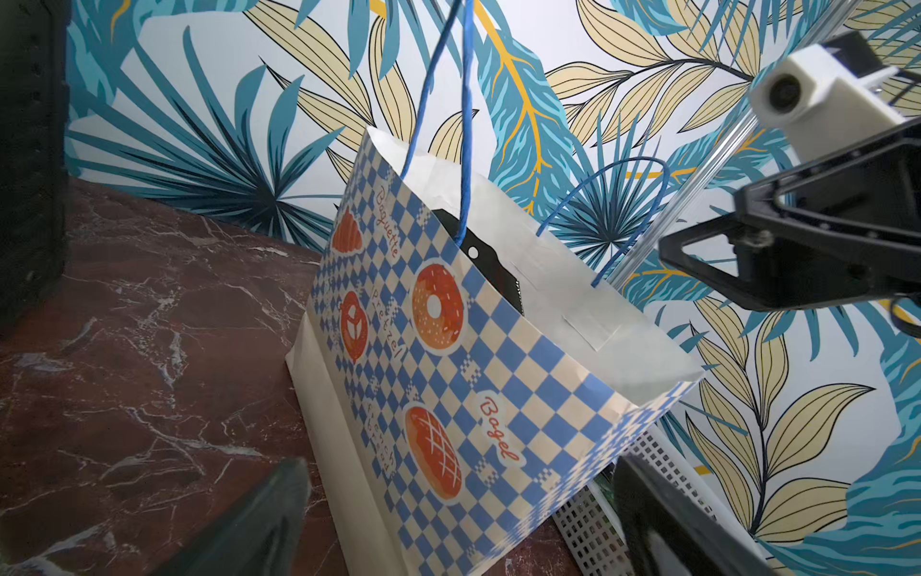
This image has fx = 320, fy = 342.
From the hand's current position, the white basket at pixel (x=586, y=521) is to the right.
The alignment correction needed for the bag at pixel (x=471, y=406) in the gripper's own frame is 0.6cm right and 3.7cm down.
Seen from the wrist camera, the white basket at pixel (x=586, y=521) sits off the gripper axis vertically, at 30.0cm down.
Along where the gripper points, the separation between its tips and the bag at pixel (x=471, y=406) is 5.8cm.
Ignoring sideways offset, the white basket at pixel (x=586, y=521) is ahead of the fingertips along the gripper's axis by 15.2cm.
